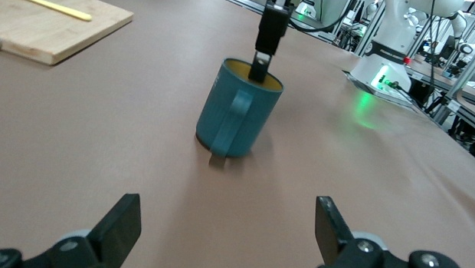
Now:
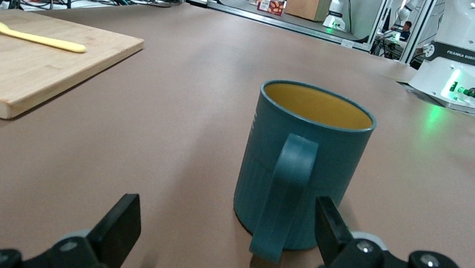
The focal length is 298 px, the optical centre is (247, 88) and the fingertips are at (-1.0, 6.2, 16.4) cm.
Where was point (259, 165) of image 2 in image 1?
[218, 106]
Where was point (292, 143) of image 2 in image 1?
[240, 95]
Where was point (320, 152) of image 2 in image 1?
[253, 100]
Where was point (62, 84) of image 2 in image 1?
[79, 45]
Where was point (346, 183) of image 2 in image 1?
[264, 120]
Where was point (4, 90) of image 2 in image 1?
[46, 45]
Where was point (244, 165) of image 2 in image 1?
[207, 106]
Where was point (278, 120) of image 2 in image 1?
[231, 81]
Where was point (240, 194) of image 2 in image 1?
[204, 121]
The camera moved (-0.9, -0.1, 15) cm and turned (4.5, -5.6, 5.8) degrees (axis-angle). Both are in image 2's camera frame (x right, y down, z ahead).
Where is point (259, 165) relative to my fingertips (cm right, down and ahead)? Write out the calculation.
Match in image 1: (218, 106)
Lens distortion: small
Corrected for the turn = (218, 106) rotated by (-4.5, 5.6, -5.8) degrees = (250, 131)
Disparity in y = 131 - 165 = -34 px
Pixels from centre = 131 - 88 = 43 px
Depth = (focal length · move down - pixels from centre · move ahead) / disparity = (298 · (-0.1) - 43 · 15) / (-34) = (-29.8 - 645) / (-34) = -674.8 / (-34) = 19.8 cm
Right of the camera = (x - centre x) · depth / focal length = (259 - 247) · 19.8 / 298 = 0.8 cm
Down from the camera = (y - centre y) · depth / focal length = (165 - 88) · 19.8 / 298 = 5.1 cm
Offset = (right, down, depth) - fingertips = (0.8, 5.1, 19.8) - (-1.0, 6.2, 16.4) = (1.8, -1.1, 3.4) cm
Between the fingers? no
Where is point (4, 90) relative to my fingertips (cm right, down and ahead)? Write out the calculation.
Match in image 1: (46, 45)
Lens distortion: small
Corrected for the turn = (46, 45) rotated by (-4.5, 5.6, -5.8) degrees = (85, 88)
Disparity in x = 85 - 4 = 81 px
Pixels from centre = 85 - 247 = -162 px
Depth = (focal length · move right - pixels from centre · move ahead) / disparity = (298 · (-0.9) - (-162) · 15) / 81 = (-268.2 - (-2430)) / 81 = 2161.8 / 81 = 26.7 cm
Right of the camera ≈ -22.1 cm
Down from the camera ≈ 0.2 cm
Offset = (right, down, depth) - fingertips = (-22.1, 0.2, 26.7) - (-1.0, 6.2, 16.4) = (-21.1, -6.0, 10.3) cm
Between the fingers? no
